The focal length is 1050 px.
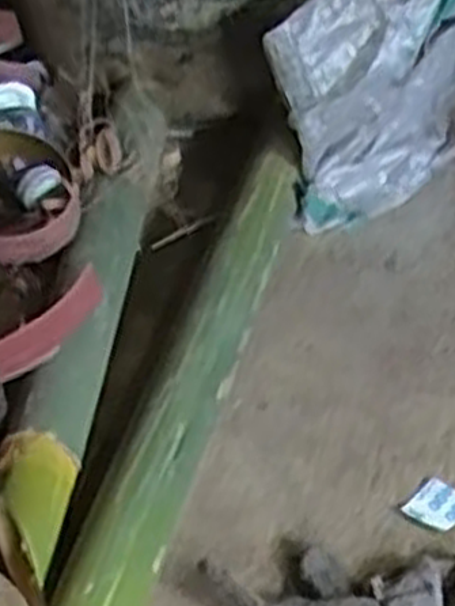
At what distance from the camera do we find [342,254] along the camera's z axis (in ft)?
2.737

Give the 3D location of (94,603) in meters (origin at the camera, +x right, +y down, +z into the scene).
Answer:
(-0.071, 0.161, 0.554)

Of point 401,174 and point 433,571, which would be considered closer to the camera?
point 433,571

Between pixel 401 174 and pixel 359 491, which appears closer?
pixel 359 491

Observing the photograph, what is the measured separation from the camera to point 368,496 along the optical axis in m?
0.670

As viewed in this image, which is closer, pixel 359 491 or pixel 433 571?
pixel 433 571

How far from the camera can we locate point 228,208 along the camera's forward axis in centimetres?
79.7

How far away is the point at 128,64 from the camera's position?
91.4cm

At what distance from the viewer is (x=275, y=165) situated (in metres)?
0.839

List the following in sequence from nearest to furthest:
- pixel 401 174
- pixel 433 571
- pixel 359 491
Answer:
pixel 433 571
pixel 359 491
pixel 401 174

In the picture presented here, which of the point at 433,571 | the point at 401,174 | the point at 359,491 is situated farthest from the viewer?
the point at 401,174

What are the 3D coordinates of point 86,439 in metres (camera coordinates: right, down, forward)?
(-0.092, 0.089, 0.679)

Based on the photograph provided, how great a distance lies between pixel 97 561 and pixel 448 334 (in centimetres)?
34.0

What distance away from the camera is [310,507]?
66.1cm

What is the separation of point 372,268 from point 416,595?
0.311 m

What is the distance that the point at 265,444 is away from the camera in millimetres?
693

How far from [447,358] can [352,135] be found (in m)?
0.206

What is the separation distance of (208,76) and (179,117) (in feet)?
0.149

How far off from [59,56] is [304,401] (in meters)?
0.442

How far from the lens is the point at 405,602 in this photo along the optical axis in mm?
586

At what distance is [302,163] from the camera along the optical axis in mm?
836

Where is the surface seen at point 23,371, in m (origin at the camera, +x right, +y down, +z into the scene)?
(-0.132, 0.045, 0.683)

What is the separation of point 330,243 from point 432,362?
5.58 inches
